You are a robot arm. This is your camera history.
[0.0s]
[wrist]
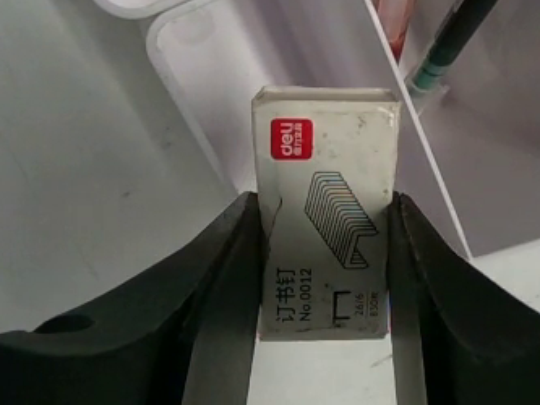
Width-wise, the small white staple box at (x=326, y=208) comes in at 0.026 m.
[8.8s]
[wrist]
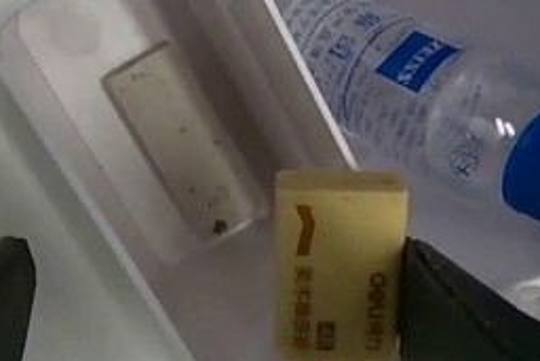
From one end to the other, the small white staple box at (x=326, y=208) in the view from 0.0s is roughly 0.056 m.
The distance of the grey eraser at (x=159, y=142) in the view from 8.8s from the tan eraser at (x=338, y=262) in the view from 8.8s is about 0.103 m.
